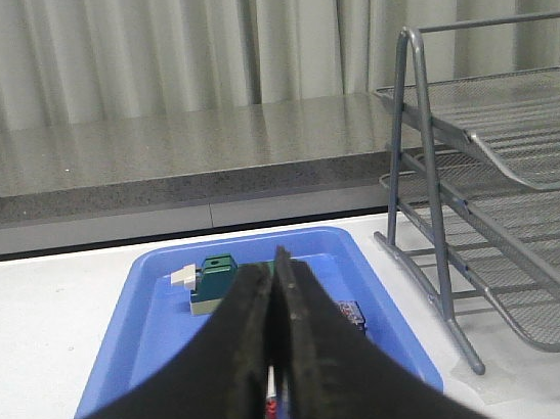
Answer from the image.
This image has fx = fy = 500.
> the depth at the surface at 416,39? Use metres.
Approximately 0.442 metres.
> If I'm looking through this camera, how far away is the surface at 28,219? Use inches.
It's about 27.9 inches away.
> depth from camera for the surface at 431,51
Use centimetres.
I'd say 134.8 centimetres.
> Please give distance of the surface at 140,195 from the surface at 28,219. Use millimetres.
roughly 160 millimetres
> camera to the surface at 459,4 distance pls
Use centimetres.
I'd say 126.5 centimetres.
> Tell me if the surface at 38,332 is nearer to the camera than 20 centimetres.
no
